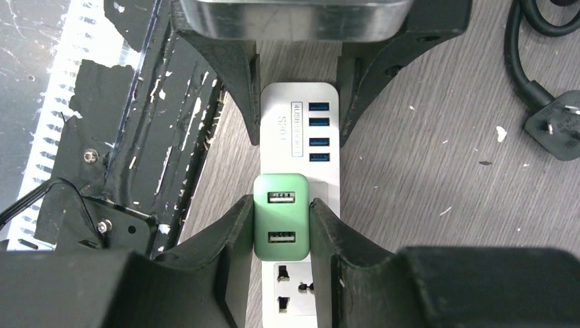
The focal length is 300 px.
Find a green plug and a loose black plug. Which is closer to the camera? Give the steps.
Green plug: pixel (281, 215), depth ≈ 13.3 cm
Loose black plug: pixel (554, 126), depth ≈ 17.7 cm
Comparison: 13.3 < 17.7
Closer: green plug
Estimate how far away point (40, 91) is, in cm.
22.7
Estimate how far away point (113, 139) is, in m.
0.223
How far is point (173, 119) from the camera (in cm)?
22.1
